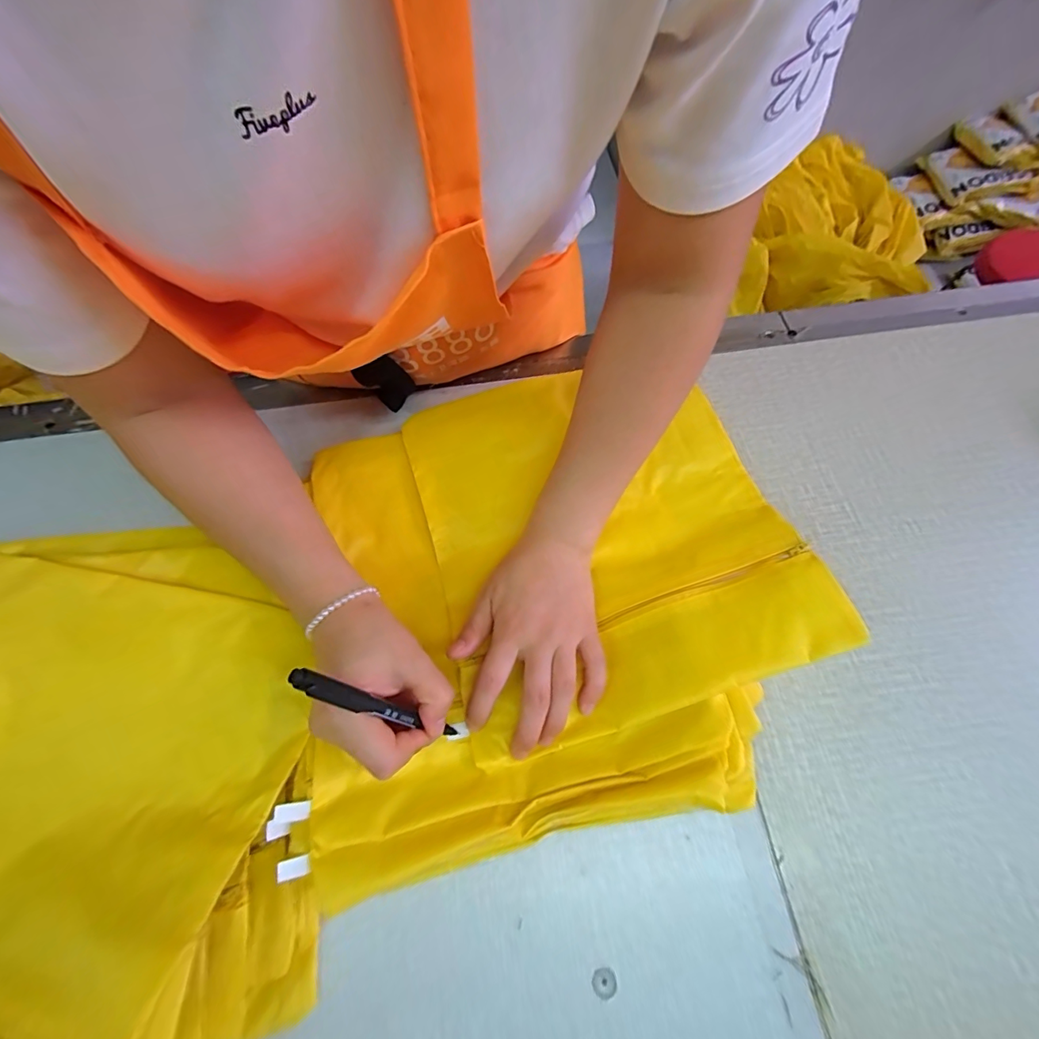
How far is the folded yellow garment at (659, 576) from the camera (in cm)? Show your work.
Edges: (314, 488), (867, 636)
Actual size across the line of sight ≈ 44.0 cm
Size in pixels = √((867 − 314)² + (636 − 488)²) = 572 px
Focal length ≈ 440 px
Depth = focal length × actual size / size in pixels = 440 × 44.0 / 572 = 33.8 cm
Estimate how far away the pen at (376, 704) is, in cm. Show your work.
Edges: (288, 675), (460, 738)
Actual size across the line of sight ≈ 10.5 cm
Size in pixels = √((460 − 288)² + (738 − 675)²) = 183 px
Depth = focal length × actual size / size in pixels = 440 × 10.5 / 183 = 25.2 cm
